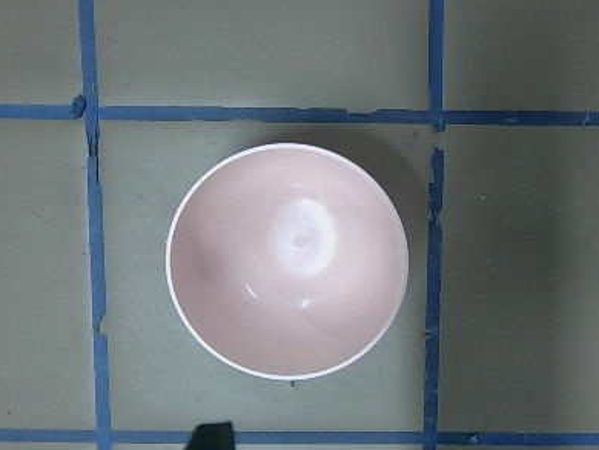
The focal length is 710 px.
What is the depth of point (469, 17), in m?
0.486
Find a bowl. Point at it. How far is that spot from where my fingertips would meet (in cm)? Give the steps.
Where the fingertips would meet: pixel (447, 438), depth ≈ 16.0 cm
Bowl: pixel (287, 251), depth ≈ 49.7 cm
Ahead = object depth - fingertip depth = 49.7 - 16.0 = 33.7 cm
Right of the fingertips ≈ -8.7 cm
Down from the fingertips ≈ -0.9 cm
Distance = √(ahead² + right² + down²) = √(33.7² + (-8.7)² + (-0.9)²) = 34.8 cm
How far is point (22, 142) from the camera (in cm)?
49.0
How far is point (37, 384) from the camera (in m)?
0.514
